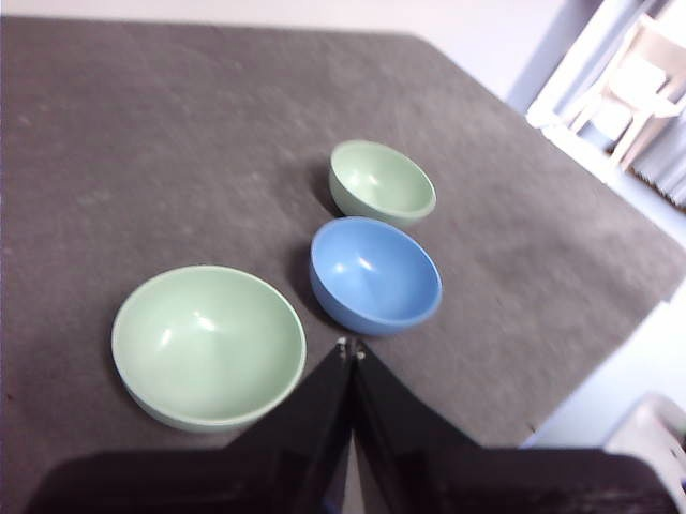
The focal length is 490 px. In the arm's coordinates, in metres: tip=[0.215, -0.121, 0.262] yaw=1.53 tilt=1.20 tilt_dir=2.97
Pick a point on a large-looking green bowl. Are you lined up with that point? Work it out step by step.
Large-looking green bowl: pixel (209, 345)
Where the gripper would land if lowered vertically: below the image
Gap right in the image ≈ -0.042 m
Gap up in the image ≈ 0.170 m
Image right, in the arm's axes = (cos(yaw), sin(yaw)) = (cos(1.53), sin(1.53)) = (0.041, 0.999)
Image up, in the arm's axes = (-sin(yaw), cos(yaw)) = (-0.999, 0.041)
Move = gap right × image right + gap up × image up = -0.042 × (0.041, 0.999) + 0.170 × (-0.999, 0.041) = (-0.172, -0.035) m
Target = tip + move = (0.215, -0.121) + (-0.172, -0.035) = (0.043, -0.156) m
Distance to move = √((-0.172)² + (-0.035)²) = 0.176 m
Lined up (within 0.02 m)? 0.176 ≥ 0.02, so no
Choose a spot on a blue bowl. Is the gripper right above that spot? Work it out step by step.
Blue bowl: pixel (375, 274)
Where the gripper would land if lowered vertically: below the image
Gap right in the image ≈ 0.112 m
Gap up in the image ≈ 0.305 m
Image right, in the arm's axes = (cos(yaw), sin(yaw)) = (cos(1.53), sin(1.53)) = (0.041, 0.999)
Image up, in the arm's axes = (-sin(yaw), cos(yaw)) = (-0.999, 0.041)
Move = gap right × image right + gap up × image up = 0.112 × (0.041, 0.999) + 0.305 × (-0.999, 0.041) = (-0.300, 0.124) m
Target = tip + move = (0.215, -0.121) + (-0.300, 0.124) = (-0.085, 0.003) m
Distance to move = √((-0.300)² + 0.124²) = 0.325 m
Lined up (within 0.02 m)? 0.325 ≥ 0.02, so no
